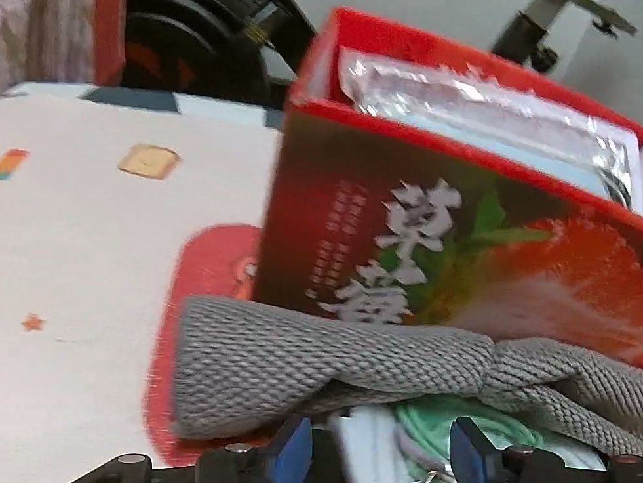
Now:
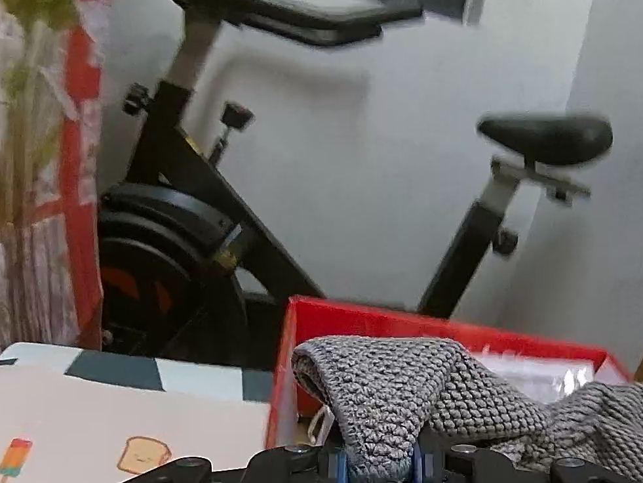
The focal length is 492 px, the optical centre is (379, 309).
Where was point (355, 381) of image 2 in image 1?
moved
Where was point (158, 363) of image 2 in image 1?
[176, 95]
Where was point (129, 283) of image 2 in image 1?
[151, 60]
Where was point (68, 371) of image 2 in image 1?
[81, 97]
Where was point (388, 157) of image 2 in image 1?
out of view
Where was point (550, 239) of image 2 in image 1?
[588, 76]
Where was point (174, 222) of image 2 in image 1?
out of view
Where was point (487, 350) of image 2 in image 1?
[531, 92]
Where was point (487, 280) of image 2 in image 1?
hidden
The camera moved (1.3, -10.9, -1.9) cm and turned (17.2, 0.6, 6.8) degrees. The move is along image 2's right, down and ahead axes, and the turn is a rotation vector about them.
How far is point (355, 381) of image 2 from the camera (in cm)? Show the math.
Match in image 1: it moved, so can't triangulate
Estimated depth ≈ 13.0 cm
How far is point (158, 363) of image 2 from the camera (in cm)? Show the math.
Match in image 1: (176, 95)
Lens distortion: too large to triangulate
Estimated depth ≈ 47.9 cm
